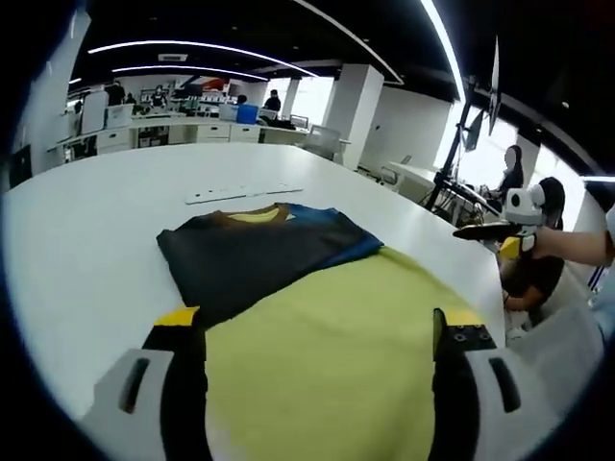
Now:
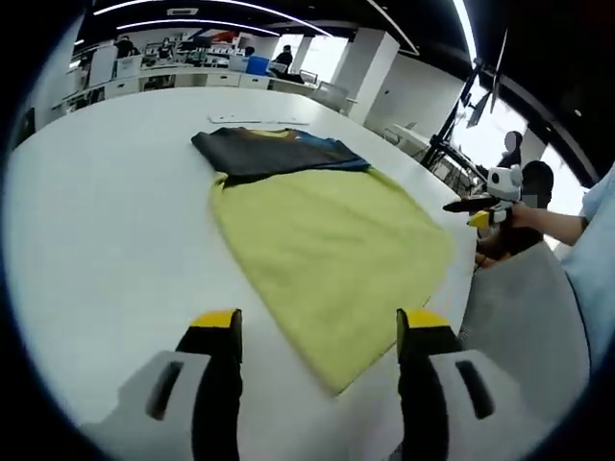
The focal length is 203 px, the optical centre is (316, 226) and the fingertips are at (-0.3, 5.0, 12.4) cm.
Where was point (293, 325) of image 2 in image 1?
out of view
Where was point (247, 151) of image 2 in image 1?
[226, 257]
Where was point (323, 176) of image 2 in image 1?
[325, 278]
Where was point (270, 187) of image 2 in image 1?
[258, 319]
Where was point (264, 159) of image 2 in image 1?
[248, 269]
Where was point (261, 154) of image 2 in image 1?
[244, 259]
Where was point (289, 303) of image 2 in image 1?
out of view
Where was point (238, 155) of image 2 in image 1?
[213, 267]
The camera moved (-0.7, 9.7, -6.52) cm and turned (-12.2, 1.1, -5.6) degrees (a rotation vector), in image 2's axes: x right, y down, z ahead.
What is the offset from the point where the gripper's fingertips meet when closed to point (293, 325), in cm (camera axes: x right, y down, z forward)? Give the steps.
In image 1: out of view, so can't triangulate
Estimated depth ≈ 14.1 cm
Right of the camera ≈ -1.8 cm
Down from the camera ≈ 7.5 cm
Offset = (right, down, depth) - fingertips = (-1.8, 7.5, 14.1) - (-0.3, 5.0, 12.4) = (-1.5, 2.5, 1.7) cm
Would the fingertips close on that exact spot? no
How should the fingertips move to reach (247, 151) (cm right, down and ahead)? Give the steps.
In image 1: (226, 257)
Lens distortion: too large to triangulate
Estimated depth ≈ 29.3 cm
Right of the camera ≈ -11.0 cm
Down from the camera ≈ -11.9 cm
Offset = (right, down, depth) - fingertips = (-11.0, -11.9, 29.3) - (-0.3, 5.0, 12.4) = (-10.7, -16.9, 16.9) cm
Would the fingertips close on that exact spot? no
